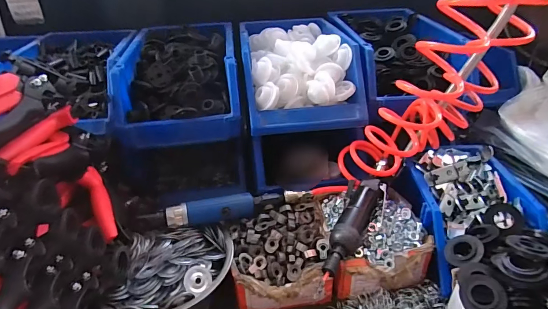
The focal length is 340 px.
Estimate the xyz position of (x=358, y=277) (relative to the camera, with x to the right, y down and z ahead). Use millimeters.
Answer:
(114, 166, 463)

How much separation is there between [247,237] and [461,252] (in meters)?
0.283

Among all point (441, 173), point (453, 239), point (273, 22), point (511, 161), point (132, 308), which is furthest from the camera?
point (273, 22)

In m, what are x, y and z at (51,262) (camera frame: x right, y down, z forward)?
(-0.243, 0.118, 0.375)

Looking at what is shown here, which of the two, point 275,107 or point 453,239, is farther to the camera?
point 275,107

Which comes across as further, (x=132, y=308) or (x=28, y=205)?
(x=132, y=308)

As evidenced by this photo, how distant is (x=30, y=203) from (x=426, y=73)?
2.080 feet

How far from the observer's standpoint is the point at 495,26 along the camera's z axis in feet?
1.553

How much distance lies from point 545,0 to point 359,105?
0.271 meters

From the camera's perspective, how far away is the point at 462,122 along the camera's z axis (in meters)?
0.534

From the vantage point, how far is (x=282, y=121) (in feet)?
1.830

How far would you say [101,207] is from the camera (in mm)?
474

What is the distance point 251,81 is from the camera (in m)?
0.571

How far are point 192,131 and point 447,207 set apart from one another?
41.2 cm

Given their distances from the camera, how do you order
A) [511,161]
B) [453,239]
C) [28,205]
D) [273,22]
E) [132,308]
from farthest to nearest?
[273,22], [511,161], [453,239], [132,308], [28,205]

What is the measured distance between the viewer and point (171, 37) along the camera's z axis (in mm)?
694

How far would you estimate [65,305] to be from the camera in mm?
379

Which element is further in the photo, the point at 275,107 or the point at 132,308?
the point at 275,107

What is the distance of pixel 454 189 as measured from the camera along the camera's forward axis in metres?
0.523

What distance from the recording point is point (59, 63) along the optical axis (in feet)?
2.119

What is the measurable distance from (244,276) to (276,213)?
0.372ft

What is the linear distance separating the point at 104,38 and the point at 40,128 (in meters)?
0.442

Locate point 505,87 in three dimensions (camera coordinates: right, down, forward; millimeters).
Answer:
(478, -139, 708)
